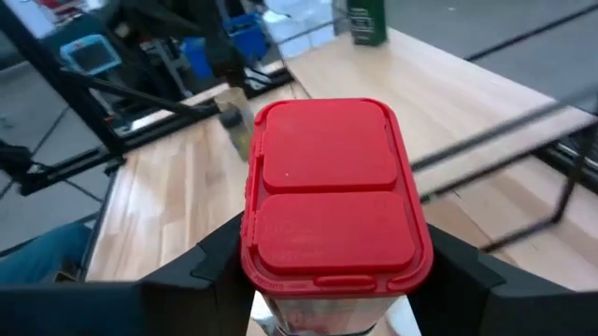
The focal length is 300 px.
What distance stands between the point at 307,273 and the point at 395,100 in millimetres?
338

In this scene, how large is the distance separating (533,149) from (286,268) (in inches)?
11.13

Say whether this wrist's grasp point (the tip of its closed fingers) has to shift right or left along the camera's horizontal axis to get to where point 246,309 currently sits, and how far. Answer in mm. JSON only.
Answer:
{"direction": "left", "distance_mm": 25}

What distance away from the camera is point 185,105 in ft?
2.601

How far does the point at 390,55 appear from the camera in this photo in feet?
1.504

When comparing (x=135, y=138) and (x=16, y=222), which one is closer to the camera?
(x=135, y=138)

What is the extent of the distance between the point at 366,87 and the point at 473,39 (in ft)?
7.403

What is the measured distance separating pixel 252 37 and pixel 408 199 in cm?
227.5

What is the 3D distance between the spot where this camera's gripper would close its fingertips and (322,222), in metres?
0.033

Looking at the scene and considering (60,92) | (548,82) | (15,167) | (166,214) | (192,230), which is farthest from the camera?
(548,82)

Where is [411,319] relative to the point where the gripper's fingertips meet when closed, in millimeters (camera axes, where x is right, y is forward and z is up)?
(98, 184, -128)

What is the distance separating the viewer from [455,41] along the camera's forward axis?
2.214 m

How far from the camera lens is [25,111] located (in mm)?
3890

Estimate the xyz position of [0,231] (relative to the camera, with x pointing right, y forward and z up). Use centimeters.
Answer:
(-209.6, 210.5, -42.9)

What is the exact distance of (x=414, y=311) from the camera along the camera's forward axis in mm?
90

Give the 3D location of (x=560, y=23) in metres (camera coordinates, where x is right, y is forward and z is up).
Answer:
(1.724, 1.992, 0.968)

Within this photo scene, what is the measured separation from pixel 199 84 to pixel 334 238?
2.880 metres

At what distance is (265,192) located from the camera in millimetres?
85

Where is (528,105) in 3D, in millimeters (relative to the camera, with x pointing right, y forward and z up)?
(227, 298, 64)

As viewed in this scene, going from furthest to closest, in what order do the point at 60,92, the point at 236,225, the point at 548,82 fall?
the point at 548,82 → the point at 60,92 → the point at 236,225

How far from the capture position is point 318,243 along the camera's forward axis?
0.073 metres

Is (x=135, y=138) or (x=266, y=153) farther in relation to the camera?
(x=135, y=138)

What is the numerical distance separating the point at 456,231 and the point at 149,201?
56.0 centimetres

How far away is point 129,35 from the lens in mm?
365

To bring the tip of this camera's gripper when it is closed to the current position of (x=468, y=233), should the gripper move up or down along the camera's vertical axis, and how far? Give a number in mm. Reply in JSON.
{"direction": "down", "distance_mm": 61}

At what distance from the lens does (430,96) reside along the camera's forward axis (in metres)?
0.355

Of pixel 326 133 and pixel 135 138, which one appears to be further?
pixel 135 138
